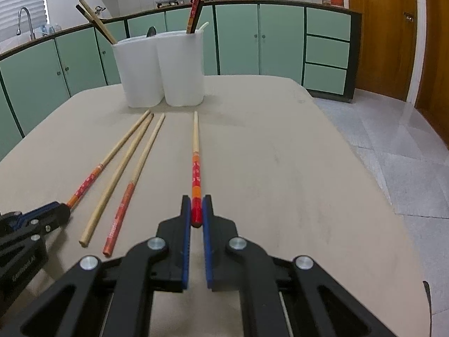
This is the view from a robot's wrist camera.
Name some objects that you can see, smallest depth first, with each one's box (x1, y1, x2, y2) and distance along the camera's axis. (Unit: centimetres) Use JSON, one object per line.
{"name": "plain wooden chopstick", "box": [103, 114, 165, 257], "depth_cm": 14.7}
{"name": "plain wooden chopstick", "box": [79, 114, 154, 247], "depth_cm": 15.1}
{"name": "white plastic cup", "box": [155, 30, 204, 106], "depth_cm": 30.3}
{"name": "white plastic cup", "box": [112, 36, 164, 108], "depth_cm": 31.7}
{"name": "green cabinet", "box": [259, 4, 304, 84], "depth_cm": 141.6}
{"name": "green cabinet", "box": [55, 28, 106, 96], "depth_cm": 141.8}
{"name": "green cabinet", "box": [215, 4, 259, 75], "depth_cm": 149.6}
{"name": "green cabinet", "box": [165, 6, 217, 75], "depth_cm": 165.8}
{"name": "green cabinet", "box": [96, 21, 126, 85], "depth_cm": 176.6}
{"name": "green cabinet", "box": [128, 12, 167, 38], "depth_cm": 181.3}

